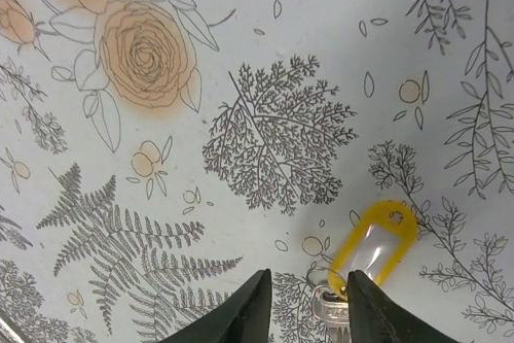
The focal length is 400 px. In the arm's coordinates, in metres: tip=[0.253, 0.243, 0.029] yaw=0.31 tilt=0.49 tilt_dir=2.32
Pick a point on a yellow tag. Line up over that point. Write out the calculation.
Yellow tag: at (384, 233)
Going straight down, the gripper lands at: (323, 248)
Error right in the picture ≈ 0.025 m
Error up in the picture ≈ 0.011 m
Picture right, in the arm's axes = (cos(yaw), sin(yaw)) = (cos(0.31), sin(0.31)) = (0.952, 0.305)
Picture up, in the arm's axes = (-sin(yaw), cos(yaw)) = (-0.305, 0.952)
Move = error right * picture right + error up * picture up = 0.025 * (0.952, 0.305) + 0.011 * (-0.305, 0.952) = (0.020, 0.018) m
New position = tip + move = (0.253, 0.243) + (0.020, 0.018) = (0.273, 0.261) m
Distance to move = sqrt(0.020^2 + 0.018^2) = 0.027 m
Lined up already (within 0.02 m)? 0.027 >= 0.02, so no
